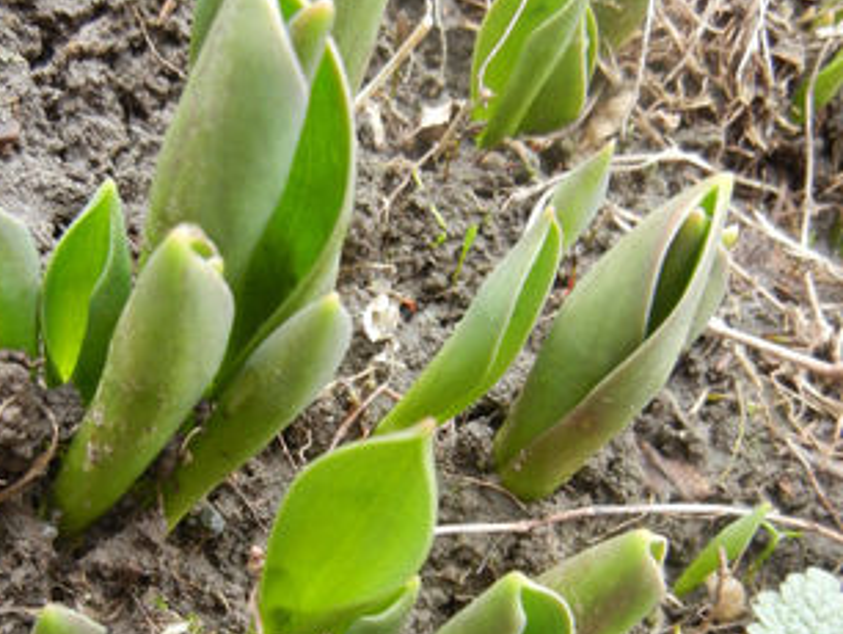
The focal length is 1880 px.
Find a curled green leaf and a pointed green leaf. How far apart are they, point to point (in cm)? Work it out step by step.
Curled green leaf: pixel (263, 150), depth: about 26.7 cm
Pointed green leaf: pixel (301, 219), depth: about 28.9 cm
Offset in the image plane: about 0.9 cm
Depth offset = 28.9 - 26.7 = 2.2 cm
Total distance = sqrt(offset in the image plane^2 + depth offset^2) = sqrt(0.9^2 + 2.2^2) = 2.4 cm
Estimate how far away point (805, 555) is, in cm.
40.1
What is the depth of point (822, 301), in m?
0.449
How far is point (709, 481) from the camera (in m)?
0.403
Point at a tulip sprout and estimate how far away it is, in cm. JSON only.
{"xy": [205, 216], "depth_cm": 27.7}
